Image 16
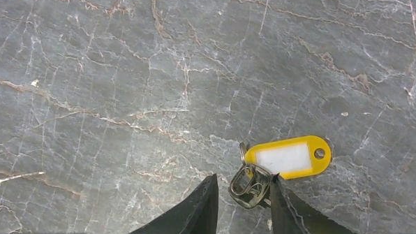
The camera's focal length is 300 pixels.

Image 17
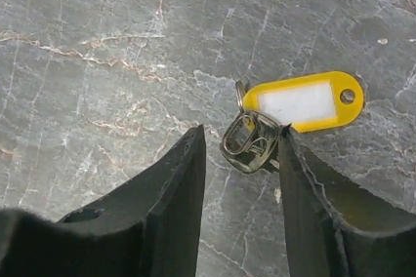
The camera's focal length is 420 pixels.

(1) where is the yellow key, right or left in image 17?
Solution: Right
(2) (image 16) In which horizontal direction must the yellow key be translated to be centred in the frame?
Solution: Left
